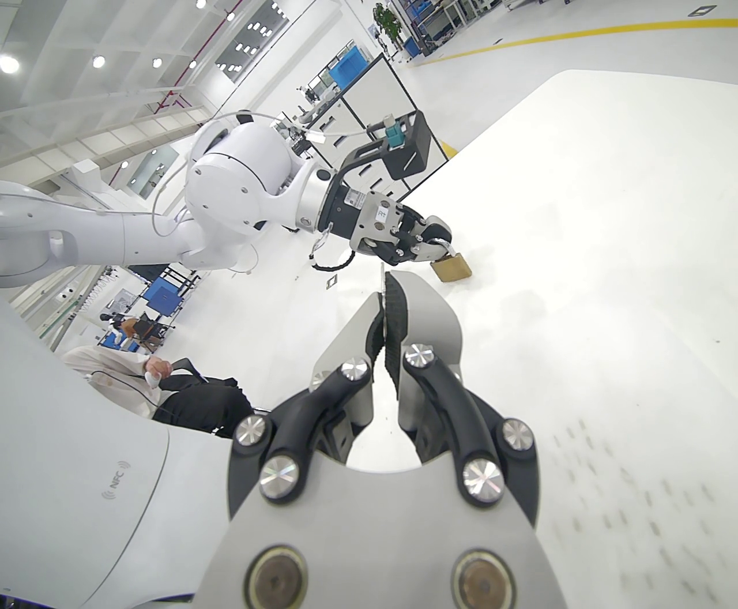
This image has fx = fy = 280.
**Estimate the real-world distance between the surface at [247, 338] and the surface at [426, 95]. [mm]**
approx. 4414 mm

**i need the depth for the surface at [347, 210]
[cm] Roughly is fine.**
approx. 31 cm

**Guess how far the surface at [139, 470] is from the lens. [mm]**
approx. 283 mm

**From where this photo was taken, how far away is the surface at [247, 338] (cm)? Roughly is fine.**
approx. 312 cm

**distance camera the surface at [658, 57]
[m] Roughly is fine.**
approx. 1.44 m

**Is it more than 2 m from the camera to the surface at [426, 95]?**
yes

